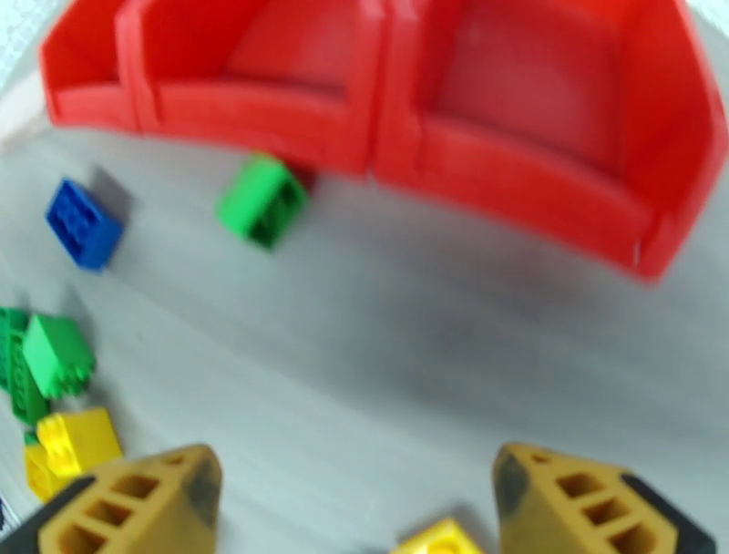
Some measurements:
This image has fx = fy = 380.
(1) Looking through the camera, which side of the yellow plastic brick @ <438, 540> does the small green plastic brick @ <262, 200> not sit on, right or left?
Solution: right
(2) Rotate the picture 270 degrees clockwise. Does the yellow plastic brick @ <438, 540> end up below or above the small green plastic brick @ <262, 200>?
Solution: above
